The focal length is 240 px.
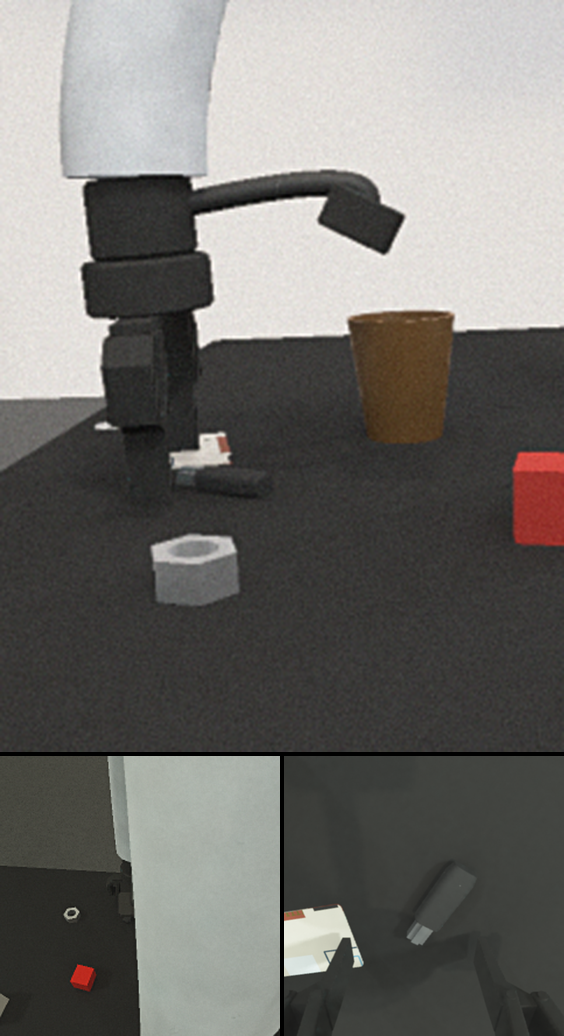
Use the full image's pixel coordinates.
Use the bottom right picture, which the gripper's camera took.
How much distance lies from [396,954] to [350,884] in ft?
0.200

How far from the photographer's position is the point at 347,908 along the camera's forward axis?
0.151 metres

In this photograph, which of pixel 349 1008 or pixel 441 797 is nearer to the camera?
pixel 441 797

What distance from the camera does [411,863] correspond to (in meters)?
0.137

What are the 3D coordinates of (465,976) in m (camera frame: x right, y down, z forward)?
(0.031, 0.060, 0.181)

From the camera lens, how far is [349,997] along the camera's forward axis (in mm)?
192

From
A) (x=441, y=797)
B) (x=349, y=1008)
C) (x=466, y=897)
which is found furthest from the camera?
(x=349, y=1008)

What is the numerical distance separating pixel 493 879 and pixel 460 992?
99mm

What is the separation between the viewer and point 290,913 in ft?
0.499

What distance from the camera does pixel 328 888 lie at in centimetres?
14.5

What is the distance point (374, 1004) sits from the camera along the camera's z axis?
19.6 centimetres

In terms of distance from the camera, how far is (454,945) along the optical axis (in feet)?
0.547

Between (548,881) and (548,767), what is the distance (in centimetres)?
6.1

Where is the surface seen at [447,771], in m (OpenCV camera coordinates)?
(0.011, -0.061, 0.115)

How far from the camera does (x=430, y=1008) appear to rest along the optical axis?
198 mm

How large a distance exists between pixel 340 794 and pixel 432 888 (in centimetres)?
7.0

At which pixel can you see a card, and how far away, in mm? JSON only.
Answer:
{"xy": [292, 941], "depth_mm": 163}

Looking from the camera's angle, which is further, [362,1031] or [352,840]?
[362,1031]
